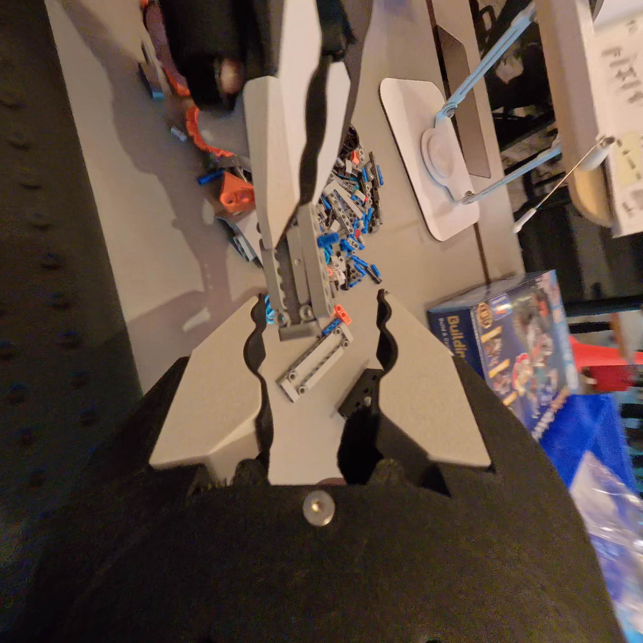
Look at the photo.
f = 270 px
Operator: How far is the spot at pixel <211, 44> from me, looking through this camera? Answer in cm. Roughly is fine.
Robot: 10 cm.
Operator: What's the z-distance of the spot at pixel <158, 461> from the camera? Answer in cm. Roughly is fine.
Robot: 6 cm.
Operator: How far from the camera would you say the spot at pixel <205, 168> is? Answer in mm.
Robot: 214 mm.
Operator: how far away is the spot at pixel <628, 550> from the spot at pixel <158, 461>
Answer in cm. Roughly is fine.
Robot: 56 cm.
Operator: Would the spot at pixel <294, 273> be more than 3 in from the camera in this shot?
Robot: Yes.
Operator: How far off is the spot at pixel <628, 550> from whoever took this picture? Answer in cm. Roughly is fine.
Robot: 33 cm.
